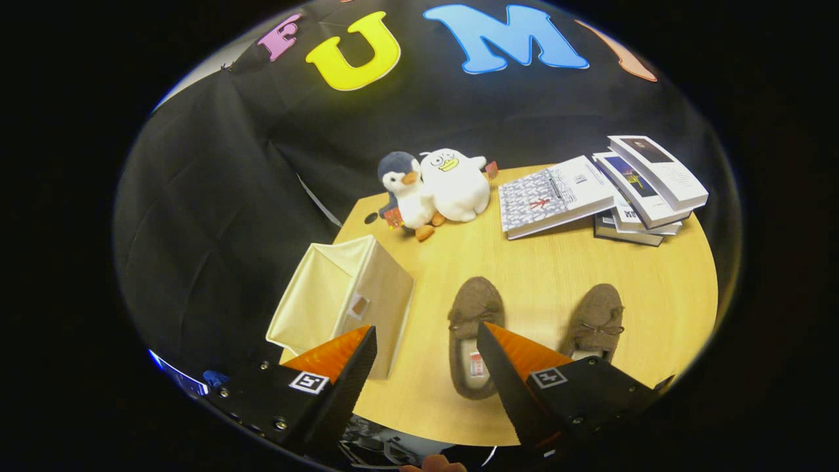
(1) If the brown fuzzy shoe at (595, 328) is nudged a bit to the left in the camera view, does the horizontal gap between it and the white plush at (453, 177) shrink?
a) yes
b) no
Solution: a)
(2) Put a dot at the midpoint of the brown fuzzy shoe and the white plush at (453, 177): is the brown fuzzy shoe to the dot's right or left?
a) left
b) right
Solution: b)
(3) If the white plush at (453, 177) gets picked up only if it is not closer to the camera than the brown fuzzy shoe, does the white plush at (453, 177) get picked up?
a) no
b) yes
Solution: b)
